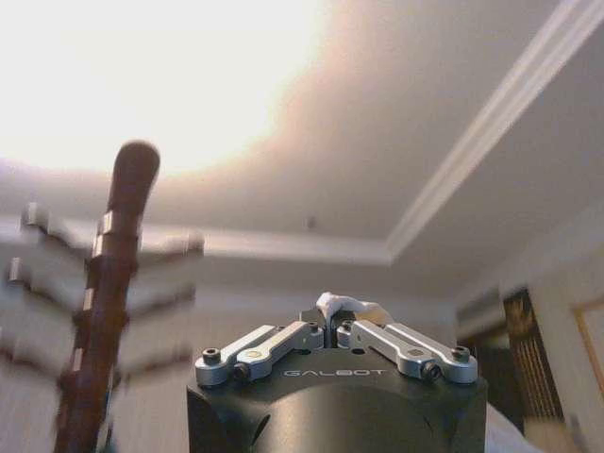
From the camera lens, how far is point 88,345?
0.561 meters

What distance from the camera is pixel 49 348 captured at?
9.964 feet

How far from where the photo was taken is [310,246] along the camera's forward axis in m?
2.763

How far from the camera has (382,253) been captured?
2.846 metres

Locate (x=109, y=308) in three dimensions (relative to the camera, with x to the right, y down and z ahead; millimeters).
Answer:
(-304, 122, 584)

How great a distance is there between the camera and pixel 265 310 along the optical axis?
3382mm

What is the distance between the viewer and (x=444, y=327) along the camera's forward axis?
3658 mm

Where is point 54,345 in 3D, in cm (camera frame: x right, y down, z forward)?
(-203.4, 94.1, 302.2)

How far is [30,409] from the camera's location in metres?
2.799

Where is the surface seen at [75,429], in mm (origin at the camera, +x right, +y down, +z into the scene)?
(-320, 280, 519)

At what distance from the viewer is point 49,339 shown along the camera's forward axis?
9.967 feet

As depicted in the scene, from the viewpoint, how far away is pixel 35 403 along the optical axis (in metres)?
2.817
